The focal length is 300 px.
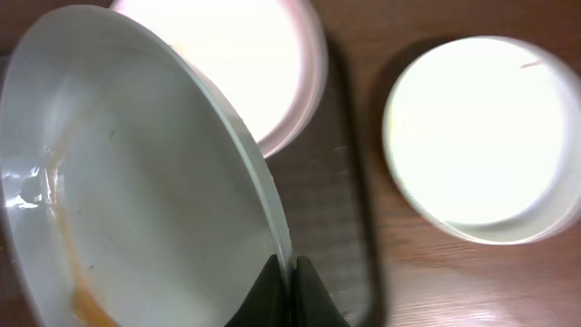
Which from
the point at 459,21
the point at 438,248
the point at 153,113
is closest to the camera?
the point at 153,113

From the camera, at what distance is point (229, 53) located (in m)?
0.284

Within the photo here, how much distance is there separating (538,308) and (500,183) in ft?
0.352

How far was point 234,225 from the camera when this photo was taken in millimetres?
110

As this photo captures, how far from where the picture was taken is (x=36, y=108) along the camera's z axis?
15.0cm

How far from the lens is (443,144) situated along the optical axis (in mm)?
270

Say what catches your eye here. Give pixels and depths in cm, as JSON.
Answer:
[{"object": "plate", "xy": [136, 182], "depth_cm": 13.1}]

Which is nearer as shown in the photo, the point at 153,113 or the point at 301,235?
the point at 153,113

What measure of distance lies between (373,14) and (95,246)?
30.4 cm

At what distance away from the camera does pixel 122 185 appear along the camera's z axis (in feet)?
0.448

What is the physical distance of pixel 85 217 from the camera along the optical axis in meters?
0.154

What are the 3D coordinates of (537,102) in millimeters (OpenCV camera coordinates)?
(233, -56, 272)

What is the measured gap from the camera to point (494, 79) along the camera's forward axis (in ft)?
0.908

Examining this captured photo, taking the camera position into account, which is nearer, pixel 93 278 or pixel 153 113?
pixel 153 113

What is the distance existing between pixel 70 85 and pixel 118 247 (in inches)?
3.18

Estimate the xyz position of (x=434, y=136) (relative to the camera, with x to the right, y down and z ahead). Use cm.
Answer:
(13.6, -2.4, 27.2)

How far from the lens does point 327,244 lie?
10.29 inches

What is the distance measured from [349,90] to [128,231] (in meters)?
0.223
